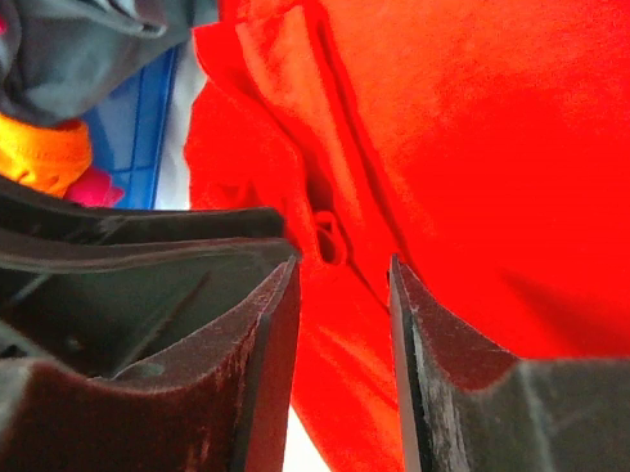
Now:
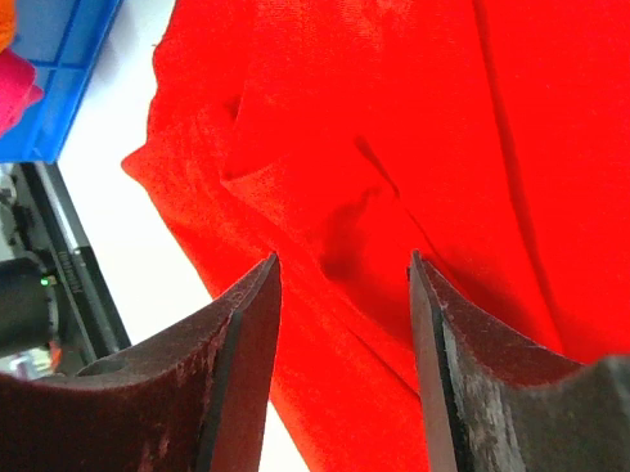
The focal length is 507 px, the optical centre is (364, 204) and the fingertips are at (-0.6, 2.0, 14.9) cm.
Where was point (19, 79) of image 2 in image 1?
[101, 186]
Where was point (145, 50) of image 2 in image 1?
[182, 149]
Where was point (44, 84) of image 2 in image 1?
[127, 184]
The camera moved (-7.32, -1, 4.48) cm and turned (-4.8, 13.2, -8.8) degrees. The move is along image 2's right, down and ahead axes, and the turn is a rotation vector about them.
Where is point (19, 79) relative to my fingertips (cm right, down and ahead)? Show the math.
Match in image 1: (101, 186)
Lens distortion: small
With the camera's turn undone = (101, 186) rotated by (4.8, -13.2, 8.8) degrees = (-64, 79)
Shift in x = -64 - 19 = -83 px
Pixels from centre = -64 - 364 = -428 px
Depth = (focal length × move right - pixels from centre × move ahead) / shift = (507 × (-7.32) - (-428) × 4.48) / (-83) = (-3711.24 - (-1917.44)) / (-83) = -1793.8 / (-83) = 21.6 cm
Right of the camera ≈ -14.9 cm
Down from the camera ≈ -5.4 cm
Offset = (right, down, depth) - fingertips = (-14.9, -5.4, 21.6) - (-0.6, 2.0, 14.9) = (-14.3, -7.4, 6.7) cm
Between the fingers? no
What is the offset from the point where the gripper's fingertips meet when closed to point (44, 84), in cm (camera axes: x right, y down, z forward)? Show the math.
Match in image 1: (127, 184)
Lens distortion: small
With the camera's turn undone = (127, 184) rotated by (4.8, -13.2, 8.8) degrees = (-28, 83)
Shift in x = -28 - 44 = -72 px
Pixels from centre = -28 - 364 = -392 px
Depth = (focal length × move right - pixels from centre × move ahead) / shift = (507 × (-7.32) - (-392) × 4.48) / (-72) = (-3711.24 - (-1756.16)) / (-72) = -1955.08 / (-72) = 27.2 cm
Right of the camera ≈ -17.5 cm
Down from the camera ≈ -6.5 cm
Offset = (right, down, depth) - fingertips = (-17.5, -6.5, 27.2) - (-0.6, 2.0, 14.9) = (-16.9, -8.5, 12.3) cm
Between the fingers? no
